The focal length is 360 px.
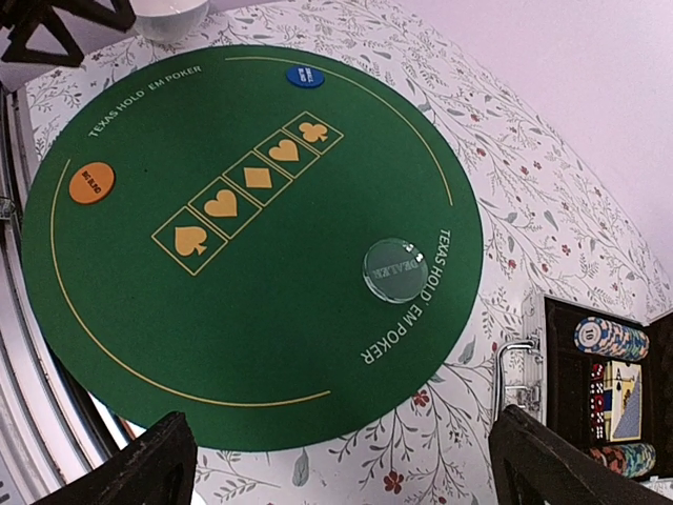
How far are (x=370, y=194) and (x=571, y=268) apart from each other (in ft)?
0.90

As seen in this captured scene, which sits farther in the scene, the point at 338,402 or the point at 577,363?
the point at 577,363

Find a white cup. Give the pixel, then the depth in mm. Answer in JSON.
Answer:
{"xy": [174, 16], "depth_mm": 350}

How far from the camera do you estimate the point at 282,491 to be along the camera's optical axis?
0.712 ft

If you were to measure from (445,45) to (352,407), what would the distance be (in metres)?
0.62

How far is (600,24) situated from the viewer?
0.37 meters

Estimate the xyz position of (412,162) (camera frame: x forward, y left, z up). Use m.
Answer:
(0.394, -0.085, 0.099)

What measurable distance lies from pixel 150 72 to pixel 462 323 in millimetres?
462

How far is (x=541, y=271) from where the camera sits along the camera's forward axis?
370 mm

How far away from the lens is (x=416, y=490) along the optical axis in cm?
23.6

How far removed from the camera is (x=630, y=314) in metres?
0.38

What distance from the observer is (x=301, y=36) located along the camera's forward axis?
1.566 ft

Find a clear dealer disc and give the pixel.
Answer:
(396, 269)

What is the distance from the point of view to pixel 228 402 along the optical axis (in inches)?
9.35

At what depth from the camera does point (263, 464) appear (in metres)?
0.22

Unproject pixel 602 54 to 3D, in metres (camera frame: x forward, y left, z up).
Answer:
(0.396, -0.413, 0.306)

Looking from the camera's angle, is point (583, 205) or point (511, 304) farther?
point (583, 205)

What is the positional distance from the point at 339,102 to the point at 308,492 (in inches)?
16.03

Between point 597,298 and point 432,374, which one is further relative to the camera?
point 597,298
